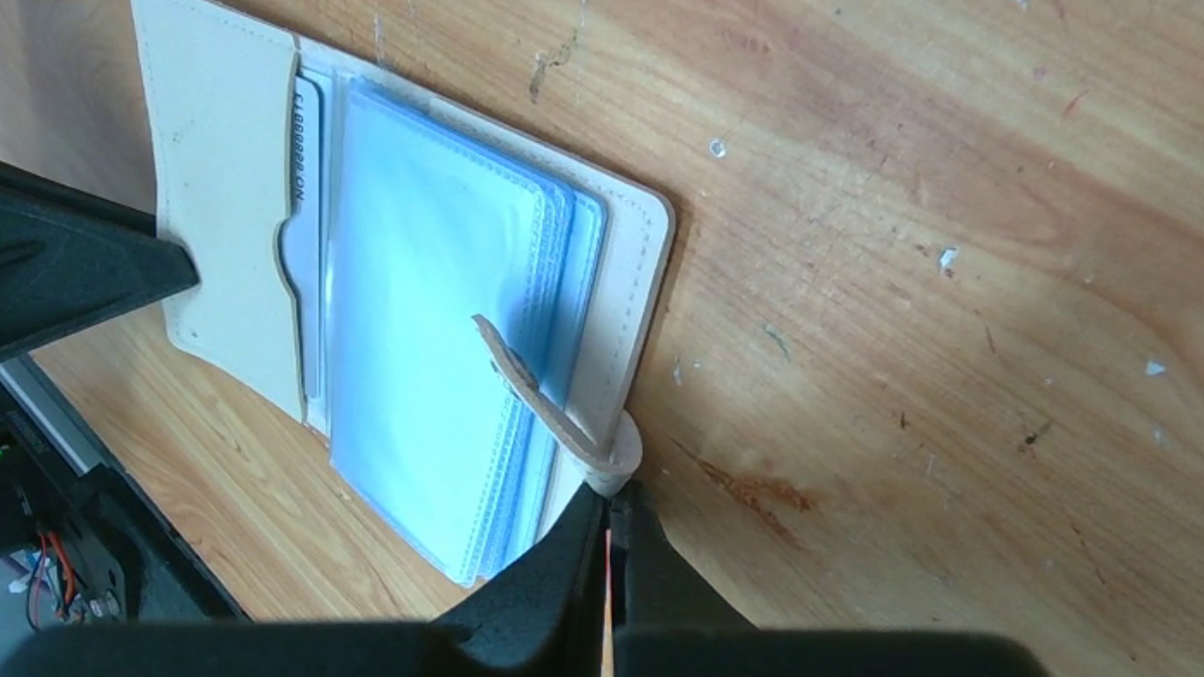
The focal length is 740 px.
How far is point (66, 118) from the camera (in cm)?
24.6
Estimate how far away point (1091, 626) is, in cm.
10.9
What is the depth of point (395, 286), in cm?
16.0
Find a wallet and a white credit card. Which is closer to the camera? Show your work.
Wallet: pixel (431, 259), depth: about 15.0 cm
White credit card: pixel (300, 245), depth: about 18.0 cm
Depths: 15.0 < 18.0
Answer: wallet
